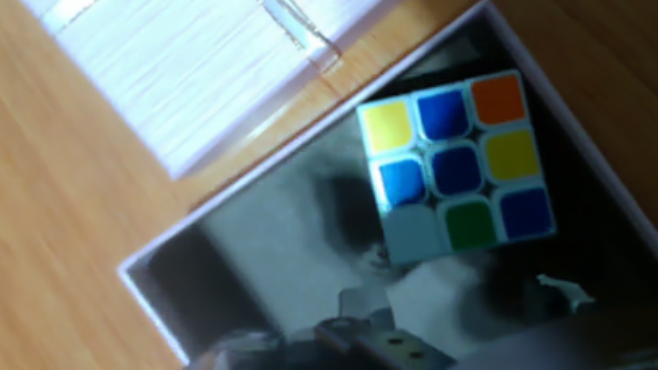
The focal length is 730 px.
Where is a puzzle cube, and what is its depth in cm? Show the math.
Location: (456, 180)
Edge pixels: (374, 188), (536, 151)
Apparent size = sqrt((536 - 374)^2 + (188 - 151)^2) = 166 px
True size ≈ 5.4 cm
Depth = focal length * true size / apparent size = 730 * 5.4 / 166 = 23.7 cm
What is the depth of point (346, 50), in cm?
29.8
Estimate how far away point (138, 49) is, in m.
0.270
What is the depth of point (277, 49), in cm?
26.7
